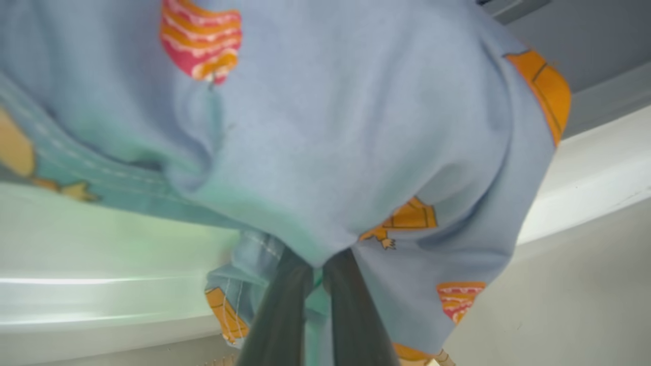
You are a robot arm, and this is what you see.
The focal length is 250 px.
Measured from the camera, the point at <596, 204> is 0.127 metres away.
